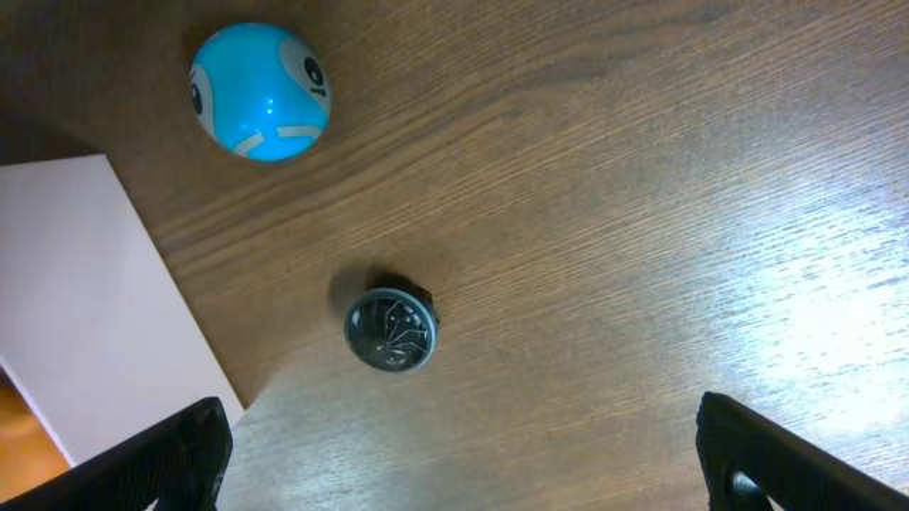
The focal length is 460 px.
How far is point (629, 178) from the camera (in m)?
0.23
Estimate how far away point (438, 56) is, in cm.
22.8
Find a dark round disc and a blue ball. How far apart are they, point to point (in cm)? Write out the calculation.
Dark round disc: at (389, 321), depth ≈ 25.1 cm
Blue ball: at (260, 90), depth ≈ 19.0 cm
Offset in the image plane ≈ 11.4 cm
Depth offset = 25.1 - 19.0 = 6.1 cm
Straight-line distance = √(offset in the image plane² + depth offset²) = √(11.4² + 6.1²) = 12.9 cm
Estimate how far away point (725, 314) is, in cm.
24.6
